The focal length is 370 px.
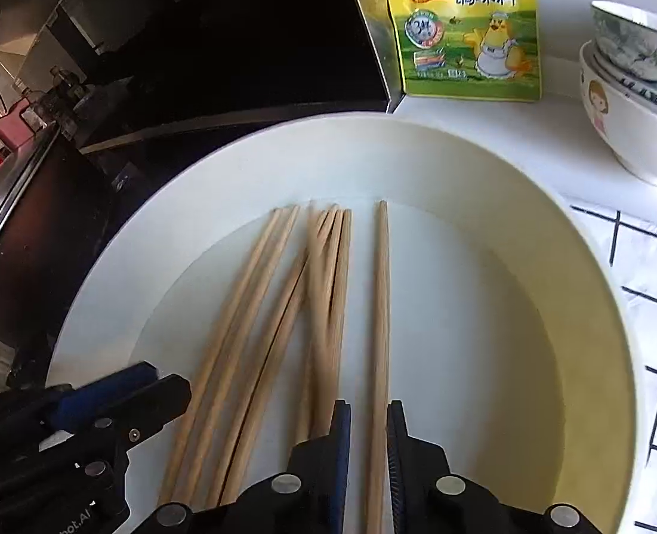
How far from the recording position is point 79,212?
0.243 m

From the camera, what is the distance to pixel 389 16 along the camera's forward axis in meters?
0.270

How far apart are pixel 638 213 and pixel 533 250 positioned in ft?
0.438

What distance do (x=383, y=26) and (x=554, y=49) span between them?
146mm

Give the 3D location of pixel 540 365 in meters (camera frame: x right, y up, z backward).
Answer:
(0.092, -0.040, -0.136)

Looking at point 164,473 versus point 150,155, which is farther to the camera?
point 150,155

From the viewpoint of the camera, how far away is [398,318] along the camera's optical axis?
0.173 metres

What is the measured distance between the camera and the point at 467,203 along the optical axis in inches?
6.57

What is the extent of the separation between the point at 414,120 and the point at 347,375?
126 millimetres

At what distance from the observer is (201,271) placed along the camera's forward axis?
0.242 m

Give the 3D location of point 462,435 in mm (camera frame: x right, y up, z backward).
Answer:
(55, -69, -133)

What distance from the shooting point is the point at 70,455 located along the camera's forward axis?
0.080 metres

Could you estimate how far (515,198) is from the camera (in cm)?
13.5

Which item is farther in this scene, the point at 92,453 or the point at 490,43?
the point at 490,43

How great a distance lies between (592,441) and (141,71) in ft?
1.865

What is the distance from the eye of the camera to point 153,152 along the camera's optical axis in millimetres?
478

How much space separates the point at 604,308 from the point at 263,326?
165 mm

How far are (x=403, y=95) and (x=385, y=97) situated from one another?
0.033 meters

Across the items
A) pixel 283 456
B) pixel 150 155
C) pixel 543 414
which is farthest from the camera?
pixel 150 155

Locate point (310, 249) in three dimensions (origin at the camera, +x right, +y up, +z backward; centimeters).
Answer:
(-1.0, 1.0, -21.1)

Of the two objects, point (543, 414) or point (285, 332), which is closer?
point (543, 414)

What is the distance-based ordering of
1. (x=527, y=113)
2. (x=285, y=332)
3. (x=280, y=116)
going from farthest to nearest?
1. (x=280, y=116)
2. (x=527, y=113)
3. (x=285, y=332)

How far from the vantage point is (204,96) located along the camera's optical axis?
40.5 centimetres
